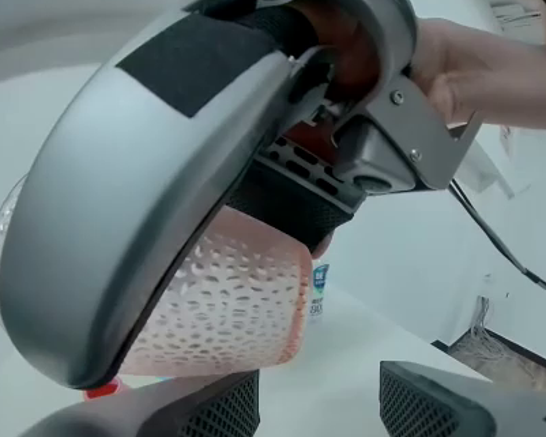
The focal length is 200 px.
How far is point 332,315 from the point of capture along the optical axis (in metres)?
0.426

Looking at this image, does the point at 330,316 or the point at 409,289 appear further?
the point at 409,289

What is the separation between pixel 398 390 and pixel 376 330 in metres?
0.408

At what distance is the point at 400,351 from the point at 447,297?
1.290 m

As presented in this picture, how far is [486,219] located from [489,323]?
3.970 ft

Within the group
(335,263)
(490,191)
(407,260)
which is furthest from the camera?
(490,191)

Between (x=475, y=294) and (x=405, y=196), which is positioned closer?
(x=405, y=196)

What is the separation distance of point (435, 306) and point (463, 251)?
478 mm

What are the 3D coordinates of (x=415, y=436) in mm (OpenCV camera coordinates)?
(39, 62, 28)

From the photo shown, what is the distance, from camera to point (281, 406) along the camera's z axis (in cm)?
19.1

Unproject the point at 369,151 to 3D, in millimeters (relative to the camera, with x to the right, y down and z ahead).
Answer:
(43, -32, 88)

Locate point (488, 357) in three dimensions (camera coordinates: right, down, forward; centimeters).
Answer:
(183.6, 113.5, 88.3)

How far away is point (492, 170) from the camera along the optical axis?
3.066 ft

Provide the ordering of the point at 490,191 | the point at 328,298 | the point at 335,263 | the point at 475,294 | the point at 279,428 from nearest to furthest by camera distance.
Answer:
1. the point at 279,428
2. the point at 328,298
3. the point at 335,263
4. the point at 490,191
5. the point at 475,294

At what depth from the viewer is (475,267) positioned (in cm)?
117.2

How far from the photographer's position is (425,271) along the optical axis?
2.932 feet

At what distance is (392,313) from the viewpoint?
82.8cm

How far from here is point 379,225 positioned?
0.729 meters

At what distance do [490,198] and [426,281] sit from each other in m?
1.010

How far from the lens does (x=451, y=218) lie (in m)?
0.935

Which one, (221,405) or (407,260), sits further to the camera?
(407,260)

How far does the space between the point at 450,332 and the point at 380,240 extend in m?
1.445

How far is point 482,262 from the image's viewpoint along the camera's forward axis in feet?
3.964
